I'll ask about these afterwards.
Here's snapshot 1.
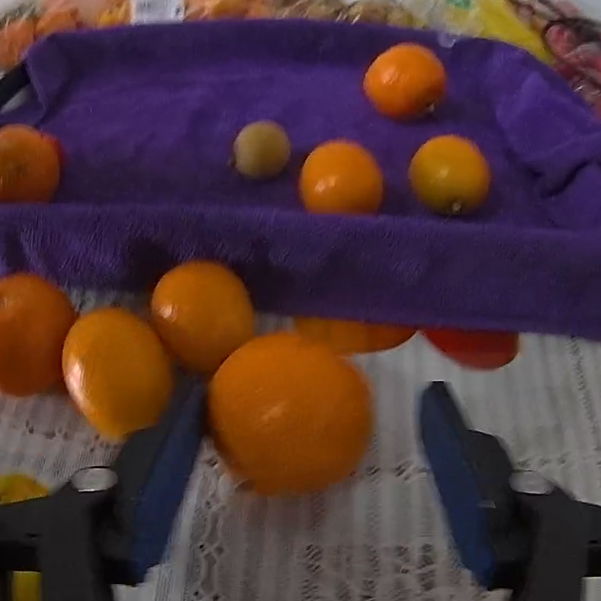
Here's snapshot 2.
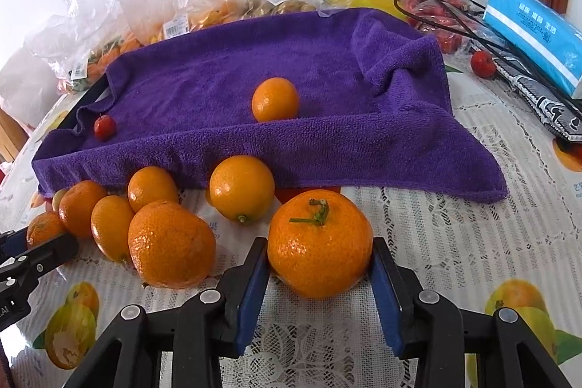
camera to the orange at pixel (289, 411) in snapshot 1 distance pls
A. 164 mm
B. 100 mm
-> B.
